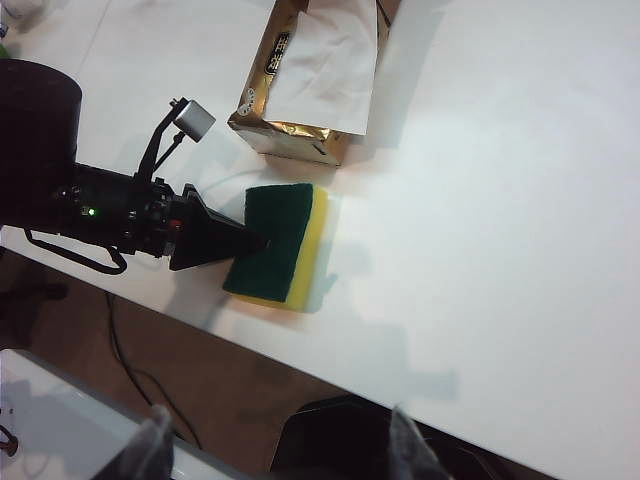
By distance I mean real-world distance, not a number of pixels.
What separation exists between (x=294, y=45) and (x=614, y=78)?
0.243 metres

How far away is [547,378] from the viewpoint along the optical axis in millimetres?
293

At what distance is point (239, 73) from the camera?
0.495 meters

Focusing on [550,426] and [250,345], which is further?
[250,345]

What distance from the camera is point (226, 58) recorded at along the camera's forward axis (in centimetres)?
50.9

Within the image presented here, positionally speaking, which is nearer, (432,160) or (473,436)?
(473,436)

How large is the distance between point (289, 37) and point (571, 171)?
24.5cm

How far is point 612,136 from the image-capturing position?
31.5cm

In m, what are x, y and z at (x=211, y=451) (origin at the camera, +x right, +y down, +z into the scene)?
(-0.329, 0.614, 1.318)

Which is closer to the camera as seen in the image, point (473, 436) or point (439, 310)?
point (473, 436)

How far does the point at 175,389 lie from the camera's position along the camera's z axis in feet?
4.691

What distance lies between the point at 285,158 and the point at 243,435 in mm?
1075

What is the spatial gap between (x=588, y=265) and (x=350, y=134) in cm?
21.2

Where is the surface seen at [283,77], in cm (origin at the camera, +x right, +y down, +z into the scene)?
(-3.5, -13.4, 37.8)

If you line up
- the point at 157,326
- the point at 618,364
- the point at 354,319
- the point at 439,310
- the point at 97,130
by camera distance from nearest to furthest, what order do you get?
the point at 618,364 → the point at 439,310 → the point at 354,319 → the point at 97,130 → the point at 157,326

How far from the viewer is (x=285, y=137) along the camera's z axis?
38.0cm

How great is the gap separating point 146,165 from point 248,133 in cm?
10.3

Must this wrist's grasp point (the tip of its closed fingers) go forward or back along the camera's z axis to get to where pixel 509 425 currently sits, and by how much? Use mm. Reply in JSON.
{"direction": "forward", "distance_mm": 200}

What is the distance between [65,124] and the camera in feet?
0.925

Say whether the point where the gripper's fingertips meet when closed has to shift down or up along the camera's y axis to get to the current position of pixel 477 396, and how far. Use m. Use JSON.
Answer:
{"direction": "down", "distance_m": 0.069}

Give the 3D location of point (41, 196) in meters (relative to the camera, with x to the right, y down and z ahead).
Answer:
(-0.183, -0.027, 0.294)

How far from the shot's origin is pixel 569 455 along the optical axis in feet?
0.910

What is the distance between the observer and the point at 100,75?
1.999 ft

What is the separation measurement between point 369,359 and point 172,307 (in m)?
0.210

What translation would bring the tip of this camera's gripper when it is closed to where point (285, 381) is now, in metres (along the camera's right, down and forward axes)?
(-0.103, 0.361, 1.174)

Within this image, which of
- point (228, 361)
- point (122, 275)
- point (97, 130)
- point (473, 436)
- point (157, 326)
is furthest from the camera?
point (157, 326)

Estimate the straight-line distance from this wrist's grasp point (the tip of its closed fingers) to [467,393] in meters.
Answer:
0.250
